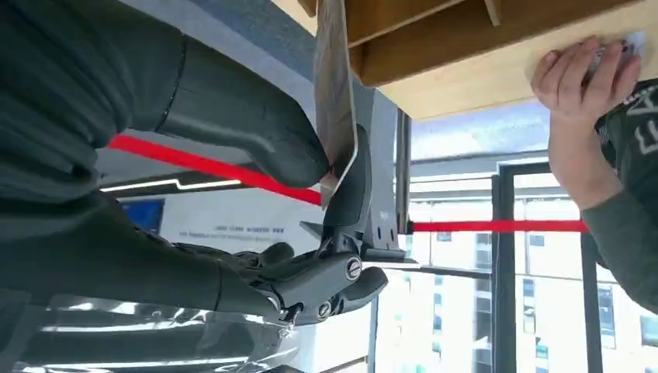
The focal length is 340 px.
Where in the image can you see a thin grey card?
(335, 85)

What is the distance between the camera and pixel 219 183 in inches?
166.97
